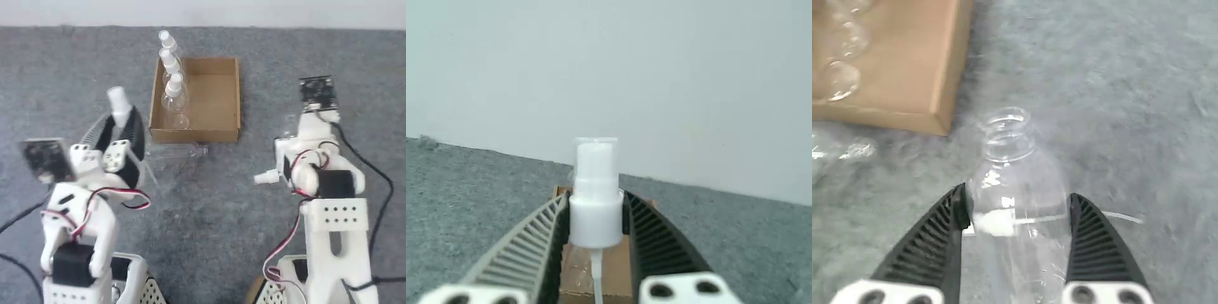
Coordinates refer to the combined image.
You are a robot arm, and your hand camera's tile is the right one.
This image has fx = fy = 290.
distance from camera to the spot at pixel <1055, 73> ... 28 cm
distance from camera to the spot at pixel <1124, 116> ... 27 cm
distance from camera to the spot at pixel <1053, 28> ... 29 cm
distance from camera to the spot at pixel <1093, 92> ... 27 cm
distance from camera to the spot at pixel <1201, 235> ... 24 cm
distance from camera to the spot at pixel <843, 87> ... 27 cm
